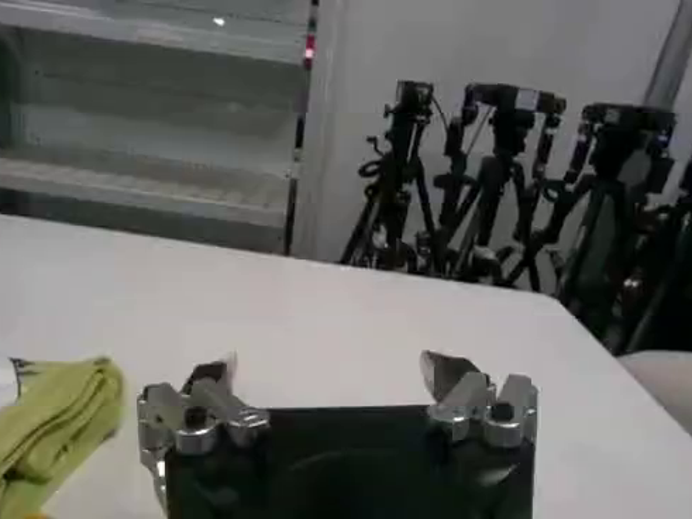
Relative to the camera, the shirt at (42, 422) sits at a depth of 0.29 metres.
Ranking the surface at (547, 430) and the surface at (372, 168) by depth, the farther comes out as the surface at (372, 168).
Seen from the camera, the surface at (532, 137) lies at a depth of 1.35 metres.
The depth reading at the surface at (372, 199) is 1.27 metres.
